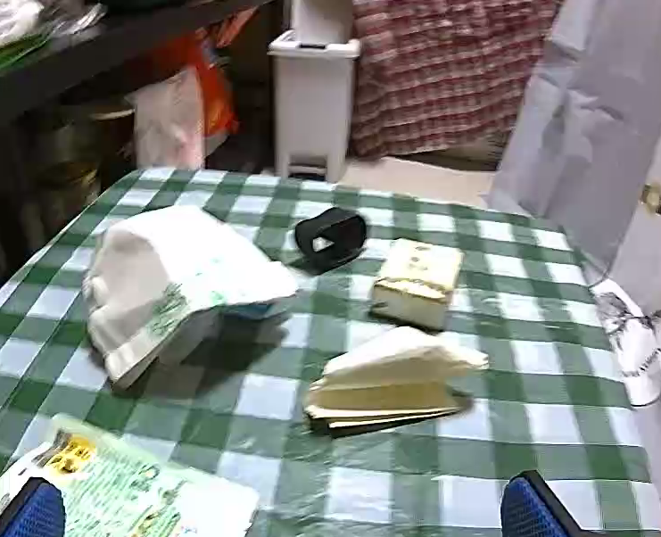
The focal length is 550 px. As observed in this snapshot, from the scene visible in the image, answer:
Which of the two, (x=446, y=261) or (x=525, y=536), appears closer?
(x=525, y=536)

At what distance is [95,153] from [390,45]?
787mm

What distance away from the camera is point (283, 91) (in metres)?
1.196

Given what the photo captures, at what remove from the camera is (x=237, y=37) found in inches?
49.71

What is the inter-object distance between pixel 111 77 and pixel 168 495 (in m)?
0.689

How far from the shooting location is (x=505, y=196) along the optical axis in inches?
47.79

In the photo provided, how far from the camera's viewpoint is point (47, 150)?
69.7 cm

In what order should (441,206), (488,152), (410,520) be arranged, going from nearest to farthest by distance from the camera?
1. (410,520)
2. (441,206)
3. (488,152)

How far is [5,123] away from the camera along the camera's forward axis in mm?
369

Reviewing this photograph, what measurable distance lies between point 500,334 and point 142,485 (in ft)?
0.836

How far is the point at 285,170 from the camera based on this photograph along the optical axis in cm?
131.7

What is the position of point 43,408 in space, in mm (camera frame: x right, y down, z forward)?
(-166, 78, 279)

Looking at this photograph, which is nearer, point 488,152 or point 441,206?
point 441,206

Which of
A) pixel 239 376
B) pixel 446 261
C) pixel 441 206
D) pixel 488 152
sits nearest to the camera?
pixel 239 376

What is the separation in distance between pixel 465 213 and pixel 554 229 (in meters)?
0.094

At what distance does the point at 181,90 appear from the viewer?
847 millimetres

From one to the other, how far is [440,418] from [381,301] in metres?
0.100

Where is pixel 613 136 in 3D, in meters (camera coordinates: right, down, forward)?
(0.552, -0.268, 0.950)

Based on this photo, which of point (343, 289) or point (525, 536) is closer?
point (525, 536)

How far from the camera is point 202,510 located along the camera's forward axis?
237 mm

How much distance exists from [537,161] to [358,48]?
46.3cm

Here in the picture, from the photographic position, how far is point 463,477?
0.265 m

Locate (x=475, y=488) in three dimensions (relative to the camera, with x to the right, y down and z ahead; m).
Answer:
(0.076, 0.111, 0.259)
